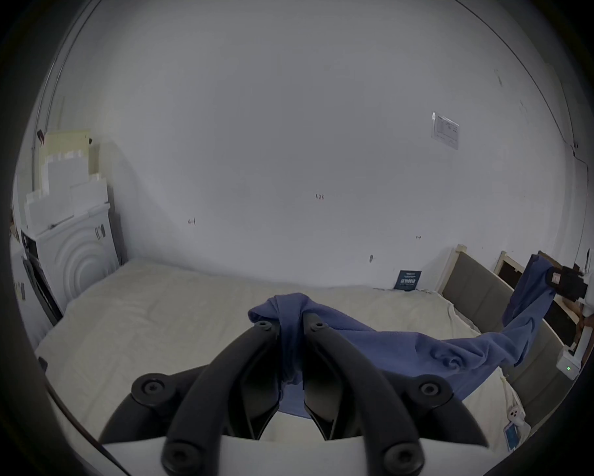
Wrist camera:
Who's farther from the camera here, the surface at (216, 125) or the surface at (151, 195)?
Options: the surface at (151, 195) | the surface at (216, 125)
the surface at (151, 195)
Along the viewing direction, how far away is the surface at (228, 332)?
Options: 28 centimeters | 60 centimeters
60 centimeters
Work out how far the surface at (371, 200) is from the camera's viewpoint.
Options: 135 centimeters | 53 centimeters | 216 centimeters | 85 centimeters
85 centimeters
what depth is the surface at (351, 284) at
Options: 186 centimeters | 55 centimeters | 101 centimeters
101 centimeters
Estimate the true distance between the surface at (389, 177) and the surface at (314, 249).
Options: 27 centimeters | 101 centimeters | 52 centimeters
52 centimeters
